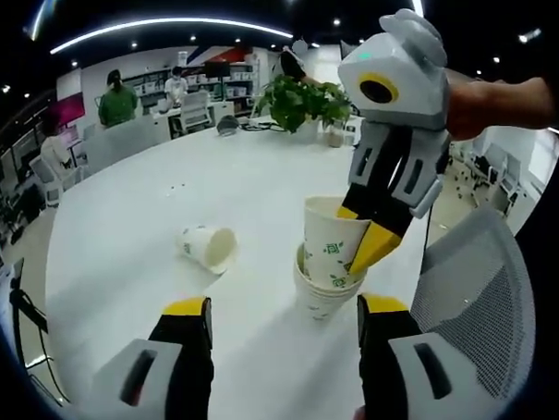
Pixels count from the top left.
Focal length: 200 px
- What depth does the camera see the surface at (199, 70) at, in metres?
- around 3.881 m
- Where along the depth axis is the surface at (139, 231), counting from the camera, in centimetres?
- around 35.2 cm
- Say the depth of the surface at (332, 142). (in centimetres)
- around 80.2 cm
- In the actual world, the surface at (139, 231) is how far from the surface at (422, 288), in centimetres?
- around 59.2 cm
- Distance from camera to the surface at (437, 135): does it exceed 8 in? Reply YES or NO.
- NO
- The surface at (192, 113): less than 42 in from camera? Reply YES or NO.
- NO
